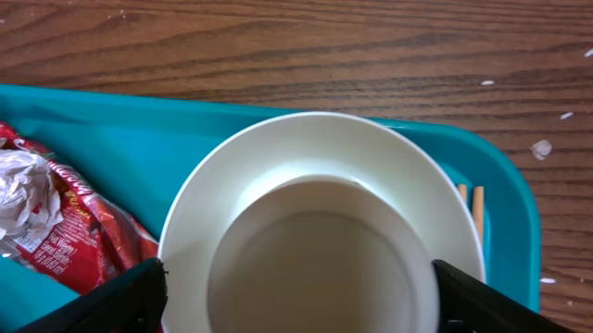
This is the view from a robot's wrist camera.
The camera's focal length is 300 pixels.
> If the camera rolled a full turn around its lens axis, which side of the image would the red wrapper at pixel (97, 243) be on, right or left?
left
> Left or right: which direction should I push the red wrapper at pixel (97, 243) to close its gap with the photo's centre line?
right
